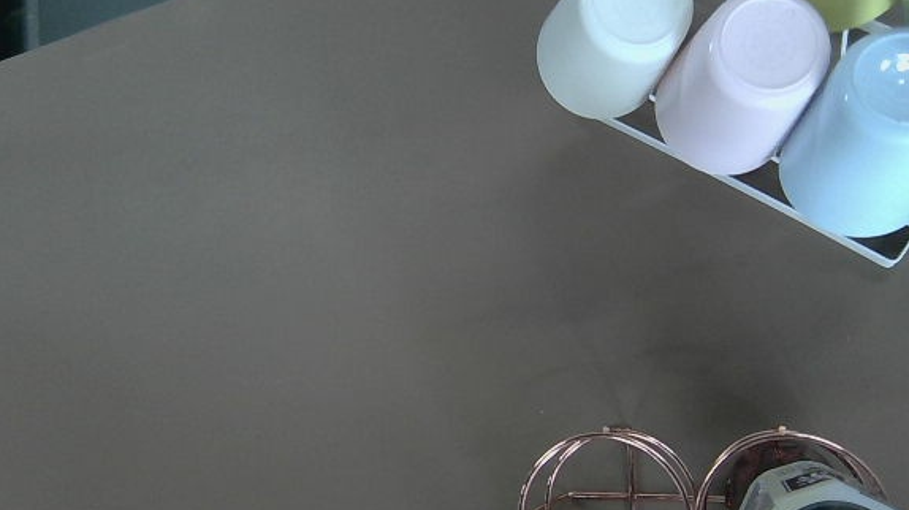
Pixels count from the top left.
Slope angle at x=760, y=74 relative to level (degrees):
11
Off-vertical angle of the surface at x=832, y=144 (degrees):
27
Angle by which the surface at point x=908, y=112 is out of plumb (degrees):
87
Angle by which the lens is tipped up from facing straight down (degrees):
24
